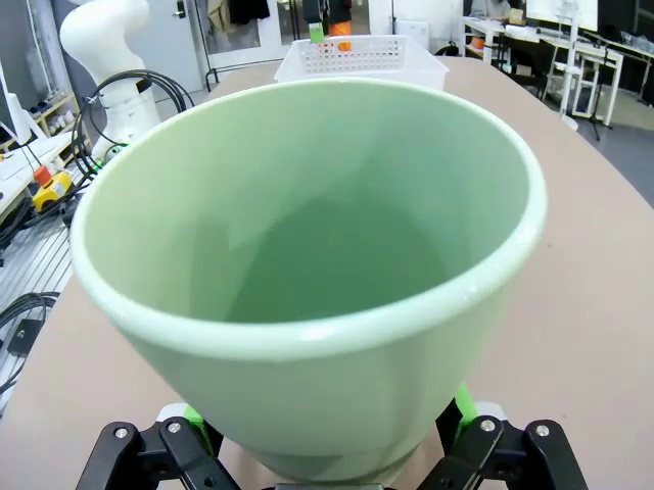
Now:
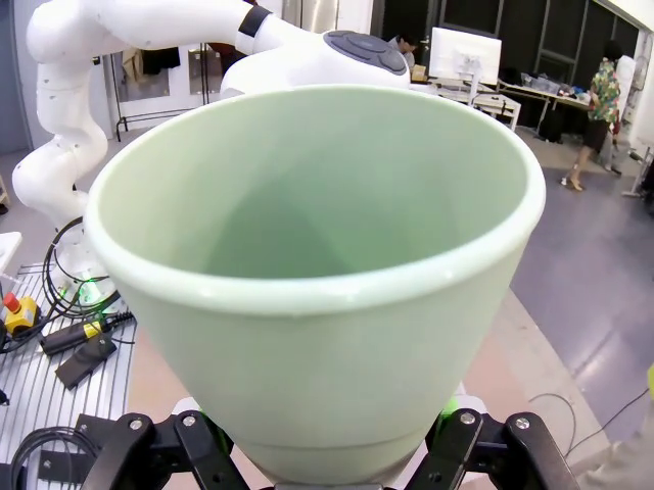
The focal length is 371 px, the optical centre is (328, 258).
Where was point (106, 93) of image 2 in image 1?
[194, 45]
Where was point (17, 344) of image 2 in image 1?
[39, 219]
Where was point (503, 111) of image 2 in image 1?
[605, 62]
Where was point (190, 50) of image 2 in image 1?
[279, 2]
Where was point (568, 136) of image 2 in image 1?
out of view
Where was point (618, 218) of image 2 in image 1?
out of view
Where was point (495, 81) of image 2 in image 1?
[595, 29]
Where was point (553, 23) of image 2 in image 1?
out of view
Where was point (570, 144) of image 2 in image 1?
out of view
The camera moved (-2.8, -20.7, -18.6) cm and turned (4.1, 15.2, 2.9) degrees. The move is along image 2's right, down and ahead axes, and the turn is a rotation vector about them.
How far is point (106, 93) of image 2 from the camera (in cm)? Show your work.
In image 1: (194, 45)
Lens distortion: too large to triangulate
Depth by eye ≈ 308.1 cm
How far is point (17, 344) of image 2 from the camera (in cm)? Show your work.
In image 1: (39, 219)
Lens distortion: too large to triangulate
Depth by eye ≈ 62.6 cm
